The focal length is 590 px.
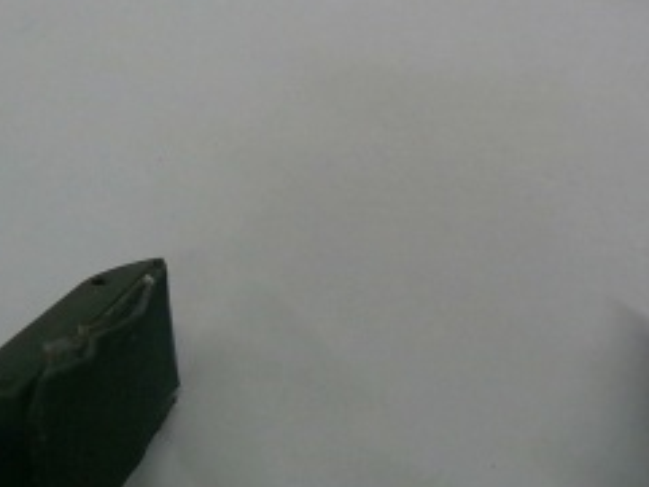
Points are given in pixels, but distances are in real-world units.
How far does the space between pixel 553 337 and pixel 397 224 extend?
0.120 feet

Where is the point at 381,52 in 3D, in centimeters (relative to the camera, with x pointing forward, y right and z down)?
(13.9, 1.4, -4.5)

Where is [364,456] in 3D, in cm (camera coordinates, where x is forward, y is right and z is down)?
(9.6, 0.7, 3.5)

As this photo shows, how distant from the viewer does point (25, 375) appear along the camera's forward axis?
0.200 ft

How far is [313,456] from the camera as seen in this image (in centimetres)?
9.6

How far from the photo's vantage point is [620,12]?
0.460 ft

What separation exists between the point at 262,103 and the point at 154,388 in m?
0.072

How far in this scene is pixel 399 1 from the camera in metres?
0.147

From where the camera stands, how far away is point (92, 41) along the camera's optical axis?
14.7 cm

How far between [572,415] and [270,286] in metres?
0.058

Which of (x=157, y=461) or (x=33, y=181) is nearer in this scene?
(x=157, y=461)

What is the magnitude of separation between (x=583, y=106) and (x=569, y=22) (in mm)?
27

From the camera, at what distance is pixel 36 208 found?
0.125 meters

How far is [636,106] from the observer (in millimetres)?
125

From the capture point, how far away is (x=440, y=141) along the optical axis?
125 millimetres

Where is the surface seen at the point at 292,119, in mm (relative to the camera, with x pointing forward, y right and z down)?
(131, -7, -27)

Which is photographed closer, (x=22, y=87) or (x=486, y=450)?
(x=486, y=450)

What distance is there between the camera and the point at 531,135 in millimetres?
124

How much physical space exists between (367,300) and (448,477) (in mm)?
34

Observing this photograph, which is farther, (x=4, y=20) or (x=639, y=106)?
(x=4, y=20)

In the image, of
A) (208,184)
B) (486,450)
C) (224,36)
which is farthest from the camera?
(224,36)

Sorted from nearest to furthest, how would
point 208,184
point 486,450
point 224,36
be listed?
1. point 486,450
2. point 208,184
3. point 224,36

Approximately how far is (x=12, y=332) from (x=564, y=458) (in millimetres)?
99
